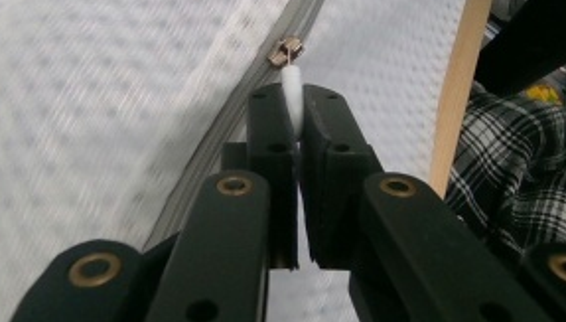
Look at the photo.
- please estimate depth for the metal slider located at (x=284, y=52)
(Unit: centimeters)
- About 14.5 centimeters from the camera.
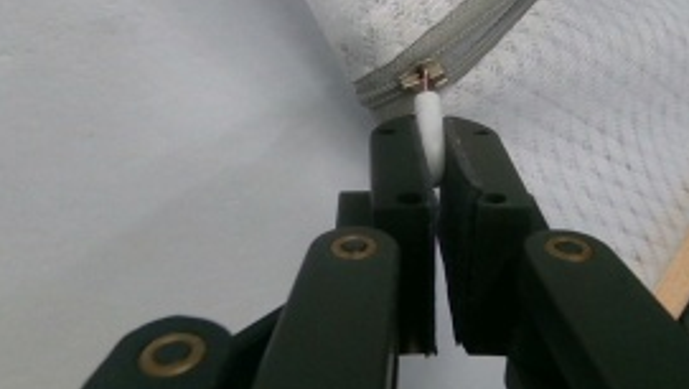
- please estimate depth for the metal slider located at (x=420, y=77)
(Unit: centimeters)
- About 11.8 centimeters from the camera.
